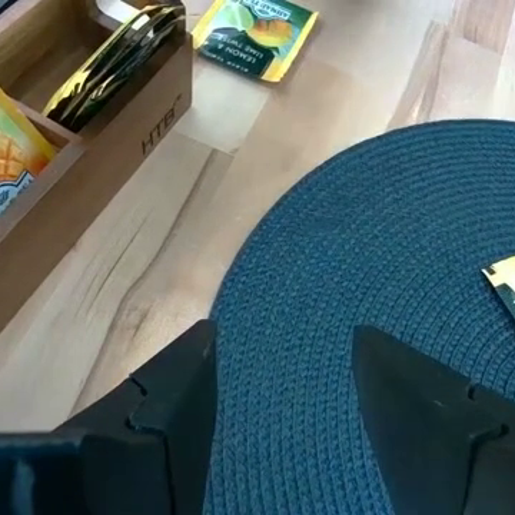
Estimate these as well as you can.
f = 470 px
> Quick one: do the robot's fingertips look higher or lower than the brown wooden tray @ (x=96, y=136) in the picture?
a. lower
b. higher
a
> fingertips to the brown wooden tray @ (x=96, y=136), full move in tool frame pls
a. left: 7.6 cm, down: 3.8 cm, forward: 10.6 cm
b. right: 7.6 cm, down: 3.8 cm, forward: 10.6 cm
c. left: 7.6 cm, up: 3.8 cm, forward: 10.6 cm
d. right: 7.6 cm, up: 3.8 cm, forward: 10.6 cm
c
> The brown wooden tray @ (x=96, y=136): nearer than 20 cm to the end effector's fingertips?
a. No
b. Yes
b
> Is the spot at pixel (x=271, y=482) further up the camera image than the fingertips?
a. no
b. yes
a
